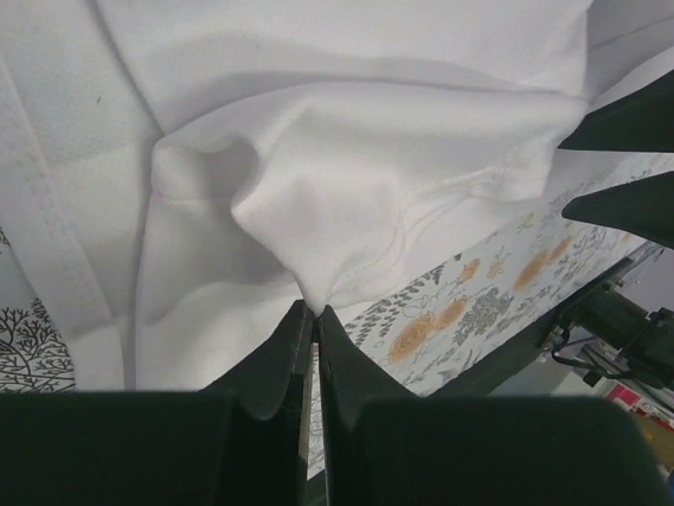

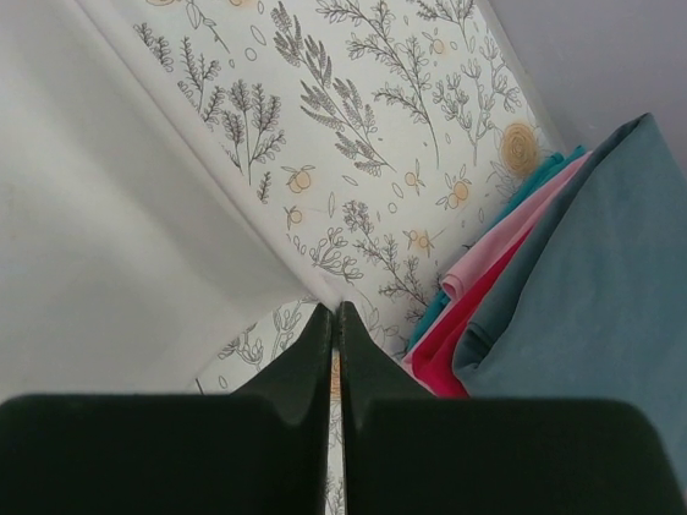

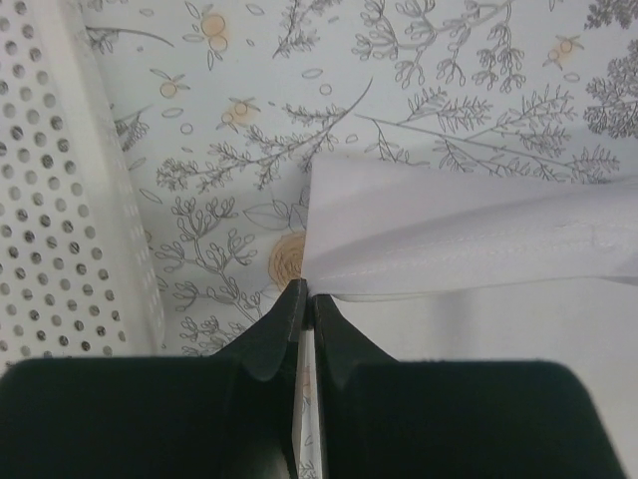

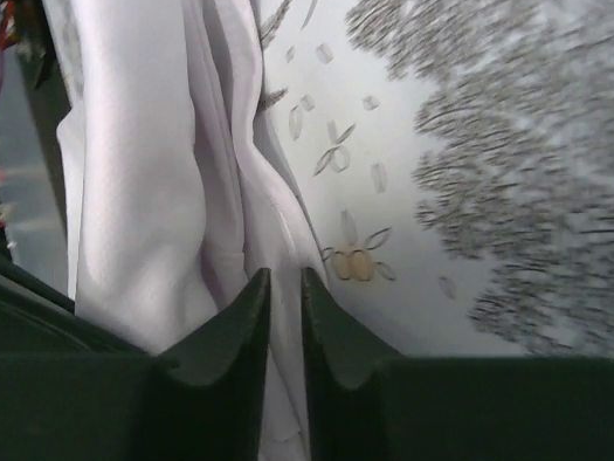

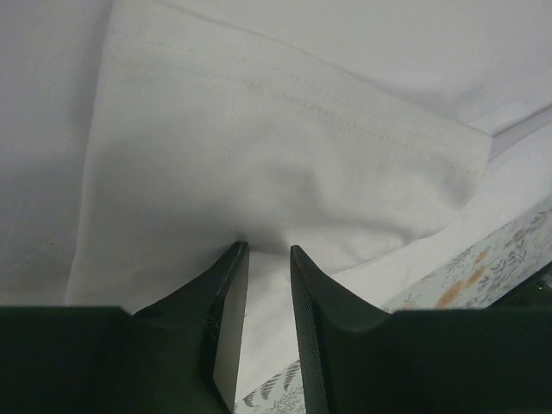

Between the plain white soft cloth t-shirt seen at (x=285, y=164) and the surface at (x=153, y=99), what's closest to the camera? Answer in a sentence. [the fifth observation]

Looking at the plain white soft cloth t-shirt seen at (x=285, y=164) and the surface at (x=153, y=99), what sits nearer the lens is the surface at (x=153, y=99).

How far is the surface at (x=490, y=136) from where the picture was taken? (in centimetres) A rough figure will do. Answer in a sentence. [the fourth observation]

In camera coordinates, the surface at (x=490, y=136) has a depth of 10 centimetres.

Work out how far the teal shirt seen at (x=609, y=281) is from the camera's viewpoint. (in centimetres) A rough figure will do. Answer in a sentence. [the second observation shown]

In camera coordinates, the teal shirt seen at (x=609, y=281) has a depth of 26 centimetres.

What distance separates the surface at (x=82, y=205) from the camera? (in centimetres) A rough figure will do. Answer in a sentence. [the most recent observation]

The surface at (x=82, y=205) sits 10 centimetres from the camera.

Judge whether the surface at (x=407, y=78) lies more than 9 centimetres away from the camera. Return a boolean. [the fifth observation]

True

